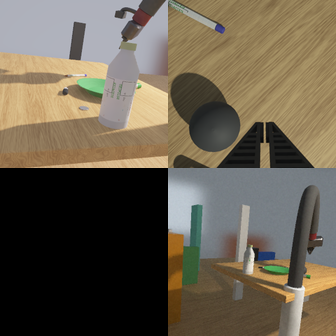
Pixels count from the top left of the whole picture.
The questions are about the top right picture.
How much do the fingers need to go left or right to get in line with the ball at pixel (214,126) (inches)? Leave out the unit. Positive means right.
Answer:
-2.0
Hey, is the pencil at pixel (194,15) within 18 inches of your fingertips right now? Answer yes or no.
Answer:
yes
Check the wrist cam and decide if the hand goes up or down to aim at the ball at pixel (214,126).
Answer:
down
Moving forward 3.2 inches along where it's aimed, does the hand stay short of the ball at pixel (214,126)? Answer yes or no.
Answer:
no
